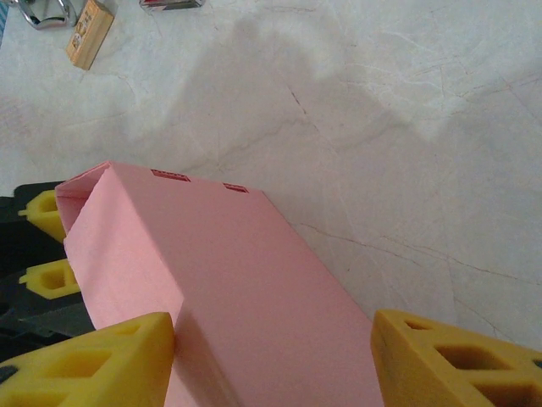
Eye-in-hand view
* **distance camera to the box at (x=212, y=271) (m):** 0.112
* **range the box at (x=212, y=271) to the spot at pixel (x=416, y=317) (m):** 0.063
* **range delta the spot at pixel (x=142, y=14) minus the spot at pixel (x=141, y=288) (m):** 0.181
* **depth of the spot at pixel (x=66, y=45) (m):** 0.363
* **closer to camera (the spot at pixel (x=255, y=207) vs the spot at pixel (x=416, y=317)):** spot at pixel (x=416, y=317)
